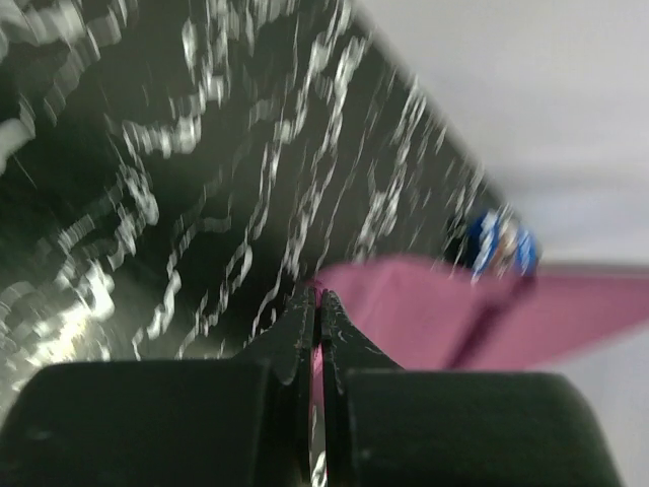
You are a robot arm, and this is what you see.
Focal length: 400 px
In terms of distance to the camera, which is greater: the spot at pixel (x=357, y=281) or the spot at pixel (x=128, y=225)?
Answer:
spot at pixel (x=357, y=281)
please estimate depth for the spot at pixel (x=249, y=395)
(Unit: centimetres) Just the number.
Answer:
3.6
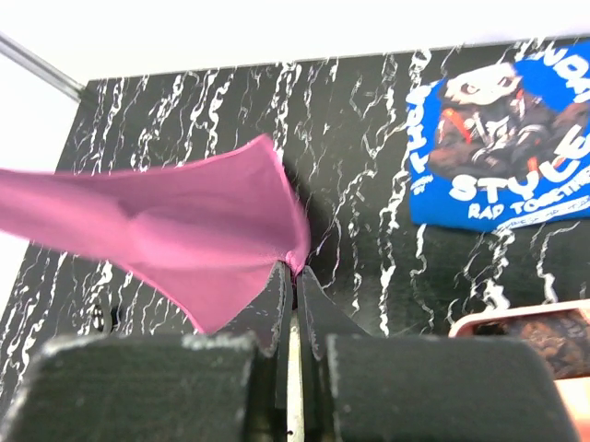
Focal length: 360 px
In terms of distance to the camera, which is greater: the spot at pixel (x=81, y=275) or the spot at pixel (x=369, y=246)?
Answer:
spot at pixel (x=81, y=275)
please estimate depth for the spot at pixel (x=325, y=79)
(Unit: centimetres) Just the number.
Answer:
58.2
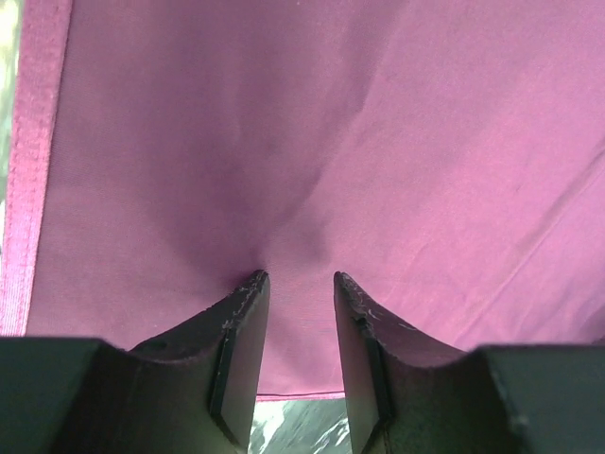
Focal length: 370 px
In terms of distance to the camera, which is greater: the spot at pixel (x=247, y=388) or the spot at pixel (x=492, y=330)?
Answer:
spot at pixel (x=492, y=330)
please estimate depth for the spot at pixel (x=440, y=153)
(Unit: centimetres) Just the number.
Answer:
15.4
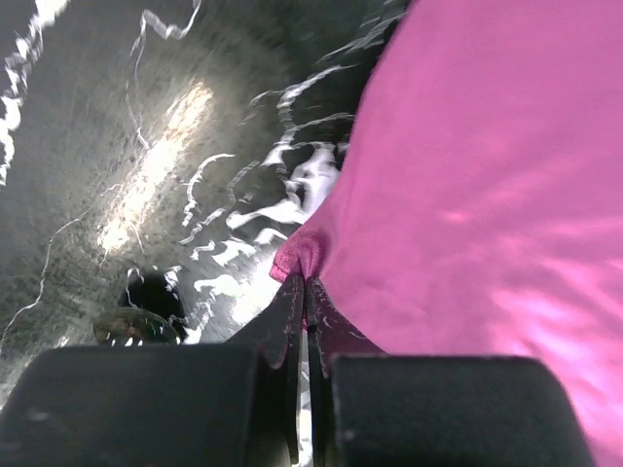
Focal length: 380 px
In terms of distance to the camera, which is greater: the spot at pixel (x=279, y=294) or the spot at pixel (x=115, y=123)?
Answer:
spot at pixel (x=115, y=123)
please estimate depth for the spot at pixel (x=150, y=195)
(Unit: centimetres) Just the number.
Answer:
17.0
